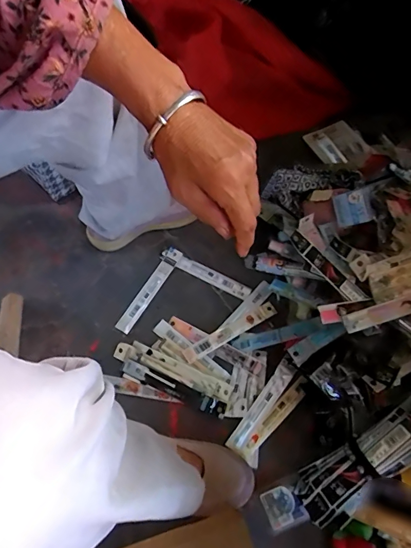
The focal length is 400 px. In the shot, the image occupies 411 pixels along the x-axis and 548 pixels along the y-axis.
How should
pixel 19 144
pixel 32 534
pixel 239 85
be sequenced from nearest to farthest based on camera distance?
1. pixel 32 534
2. pixel 19 144
3. pixel 239 85

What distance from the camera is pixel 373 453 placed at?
50.8 cm

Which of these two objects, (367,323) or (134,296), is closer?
(367,323)

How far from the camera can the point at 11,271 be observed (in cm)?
72.3

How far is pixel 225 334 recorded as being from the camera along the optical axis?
0.672 m

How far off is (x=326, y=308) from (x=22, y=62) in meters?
0.463

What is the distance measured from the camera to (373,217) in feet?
1.903

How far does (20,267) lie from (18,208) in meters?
0.133

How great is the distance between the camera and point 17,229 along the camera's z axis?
2.501 ft

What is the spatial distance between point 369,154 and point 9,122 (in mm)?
712

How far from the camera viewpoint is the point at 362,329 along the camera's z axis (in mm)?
564

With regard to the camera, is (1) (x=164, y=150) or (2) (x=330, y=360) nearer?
(1) (x=164, y=150)

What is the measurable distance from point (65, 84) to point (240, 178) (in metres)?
0.146

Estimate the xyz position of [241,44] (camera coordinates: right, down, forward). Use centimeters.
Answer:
(7.9, -50.7, 88.2)

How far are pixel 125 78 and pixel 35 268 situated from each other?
51.7cm

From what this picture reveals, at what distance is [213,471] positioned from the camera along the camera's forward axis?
54.0 cm

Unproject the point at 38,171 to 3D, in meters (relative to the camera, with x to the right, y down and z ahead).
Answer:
(-0.293, -0.179, 0.700)

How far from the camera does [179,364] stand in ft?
2.105

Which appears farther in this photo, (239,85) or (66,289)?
(239,85)

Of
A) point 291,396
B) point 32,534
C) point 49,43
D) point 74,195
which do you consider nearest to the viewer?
point 32,534

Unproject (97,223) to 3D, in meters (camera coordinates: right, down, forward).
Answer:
(-0.176, -0.083, 0.651)

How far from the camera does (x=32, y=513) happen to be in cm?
16.7

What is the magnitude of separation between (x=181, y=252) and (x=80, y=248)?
0.619ft
